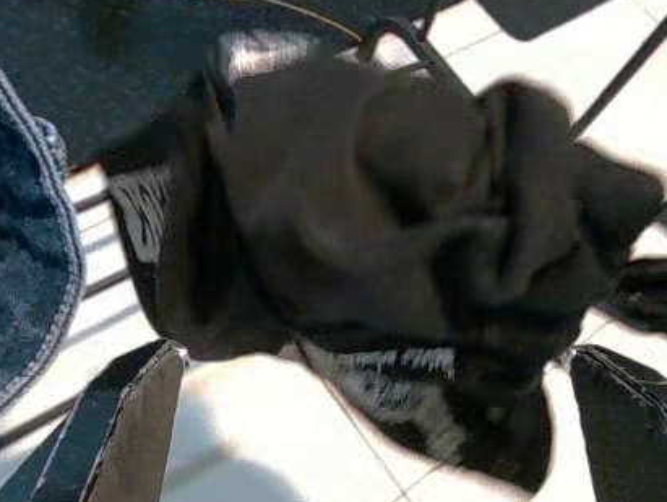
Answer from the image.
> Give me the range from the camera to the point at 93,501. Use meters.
about 0.071 m
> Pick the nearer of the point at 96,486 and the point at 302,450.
the point at 96,486
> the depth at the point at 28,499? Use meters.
about 0.071 m
